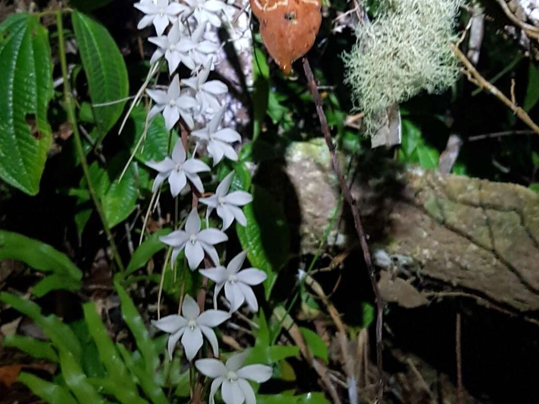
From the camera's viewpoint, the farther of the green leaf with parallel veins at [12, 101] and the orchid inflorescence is the green leaf with parallel veins.
